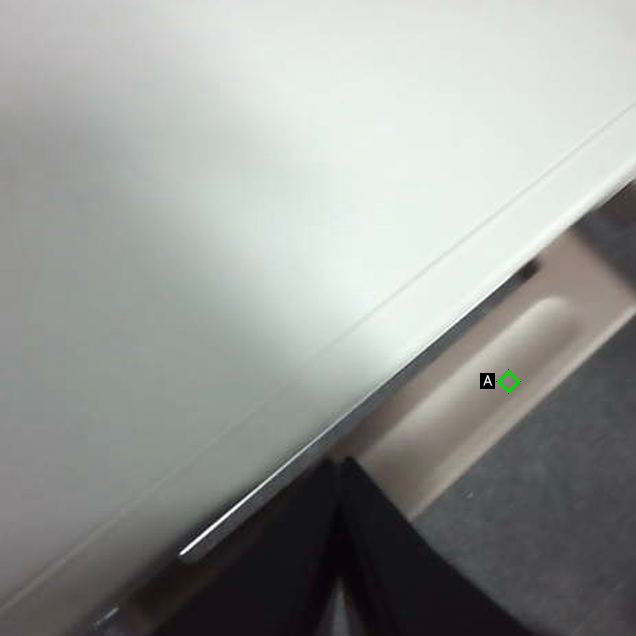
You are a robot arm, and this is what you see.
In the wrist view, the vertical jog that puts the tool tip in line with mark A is 0.9 centimetres up.
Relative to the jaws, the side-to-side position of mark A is 3.7 centimetres right.
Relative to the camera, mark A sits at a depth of 14.2 centimetres.
